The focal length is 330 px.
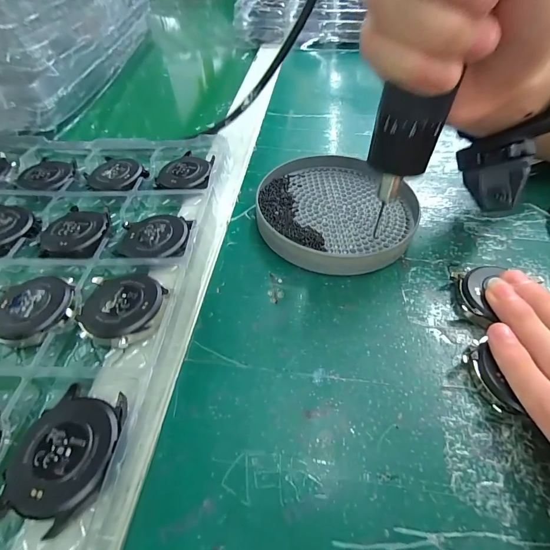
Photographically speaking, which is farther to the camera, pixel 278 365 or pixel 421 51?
pixel 278 365

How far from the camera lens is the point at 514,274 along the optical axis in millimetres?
190

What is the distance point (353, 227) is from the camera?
0.23m

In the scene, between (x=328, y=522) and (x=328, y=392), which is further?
(x=328, y=392)

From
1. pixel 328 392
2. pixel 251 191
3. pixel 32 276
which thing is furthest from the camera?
pixel 251 191

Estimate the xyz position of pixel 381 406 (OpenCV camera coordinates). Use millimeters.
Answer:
(52, 64, 159)

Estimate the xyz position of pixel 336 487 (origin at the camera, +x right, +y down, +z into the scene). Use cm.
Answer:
(2.6, 9.0, 13.8)

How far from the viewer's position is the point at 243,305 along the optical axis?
198mm

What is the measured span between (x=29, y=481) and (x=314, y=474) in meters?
0.11

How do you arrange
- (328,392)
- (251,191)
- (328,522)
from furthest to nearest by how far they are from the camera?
1. (251,191)
2. (328,392)
3. (328,522)

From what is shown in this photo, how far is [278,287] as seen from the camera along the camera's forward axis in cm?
20.6

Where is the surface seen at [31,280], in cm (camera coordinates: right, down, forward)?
(-15.3, 0.3, 20.5)

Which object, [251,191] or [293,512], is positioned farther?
[251,191]

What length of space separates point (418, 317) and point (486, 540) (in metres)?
0.10

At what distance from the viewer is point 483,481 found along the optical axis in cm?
13.9

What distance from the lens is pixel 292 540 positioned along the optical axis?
0.414ft

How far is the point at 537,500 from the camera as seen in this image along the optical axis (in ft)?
0.44

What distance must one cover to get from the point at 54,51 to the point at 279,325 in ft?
1.16

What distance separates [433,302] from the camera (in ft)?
0.65

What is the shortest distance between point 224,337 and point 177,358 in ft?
0.09

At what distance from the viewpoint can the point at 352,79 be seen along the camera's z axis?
0.53m

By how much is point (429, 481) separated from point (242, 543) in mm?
81

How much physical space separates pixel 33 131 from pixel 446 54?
363 mm
